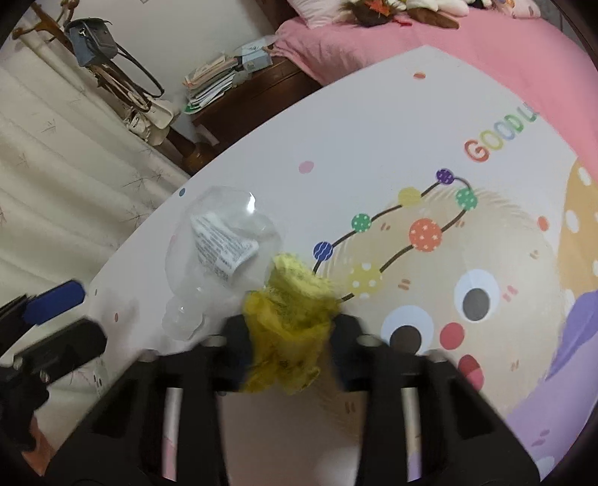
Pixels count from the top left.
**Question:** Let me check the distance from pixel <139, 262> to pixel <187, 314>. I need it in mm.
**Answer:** 121 mm

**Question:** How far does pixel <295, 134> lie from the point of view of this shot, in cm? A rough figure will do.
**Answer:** 19 cm

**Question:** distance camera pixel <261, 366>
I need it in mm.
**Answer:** 99 mm

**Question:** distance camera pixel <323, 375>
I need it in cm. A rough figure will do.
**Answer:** 12 cm

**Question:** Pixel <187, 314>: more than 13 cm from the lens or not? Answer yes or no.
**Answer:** Yes

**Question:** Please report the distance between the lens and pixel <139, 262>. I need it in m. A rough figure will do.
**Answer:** 0.23 m

